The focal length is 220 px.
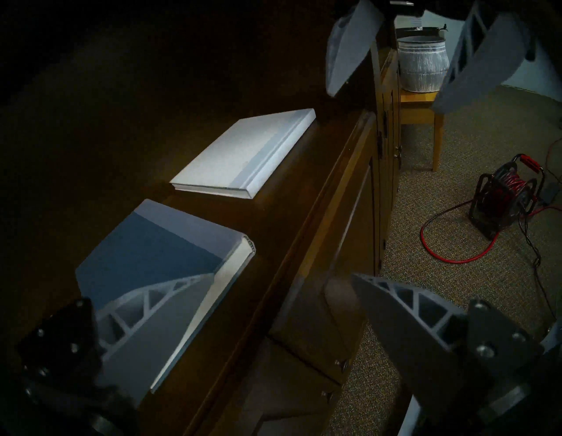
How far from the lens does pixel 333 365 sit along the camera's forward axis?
0.382 meters

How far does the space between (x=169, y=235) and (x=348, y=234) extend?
24.8 centimetres

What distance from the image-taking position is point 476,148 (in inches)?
48.32

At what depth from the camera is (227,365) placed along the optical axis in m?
0.156

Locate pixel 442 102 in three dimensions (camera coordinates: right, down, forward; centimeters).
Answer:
(6.6, -4.7, 7.4)

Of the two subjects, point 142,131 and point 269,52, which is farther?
point 269,52

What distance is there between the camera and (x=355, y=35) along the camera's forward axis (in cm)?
13.0

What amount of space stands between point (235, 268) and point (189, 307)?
112 mm

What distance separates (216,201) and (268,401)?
25.4 cm

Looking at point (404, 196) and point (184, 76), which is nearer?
point (184, 76)

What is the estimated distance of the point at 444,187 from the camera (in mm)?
1113

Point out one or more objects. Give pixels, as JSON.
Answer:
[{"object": "red cable reel", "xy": [505, 194]}]

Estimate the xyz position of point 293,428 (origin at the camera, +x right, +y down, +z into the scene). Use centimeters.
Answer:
(1.9, 30.8, 26.4)

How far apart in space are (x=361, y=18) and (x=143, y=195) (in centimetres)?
38.0

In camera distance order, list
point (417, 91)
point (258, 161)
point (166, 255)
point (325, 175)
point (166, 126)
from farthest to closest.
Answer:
point (417, 91)
point (166, 126)
point (258, 161)
point (325, 175)
point (166, 255)

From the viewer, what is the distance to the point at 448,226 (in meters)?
0.956

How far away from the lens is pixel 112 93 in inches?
10.72

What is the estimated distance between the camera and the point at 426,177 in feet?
3.955
